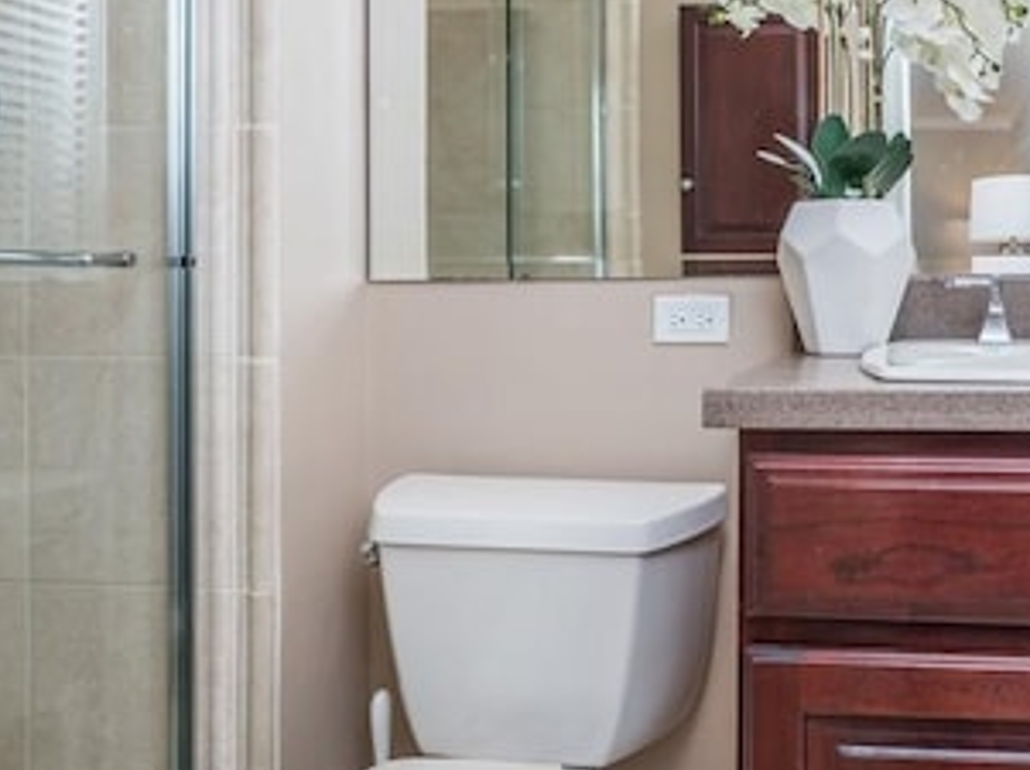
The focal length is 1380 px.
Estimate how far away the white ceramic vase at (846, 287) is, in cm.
180.2
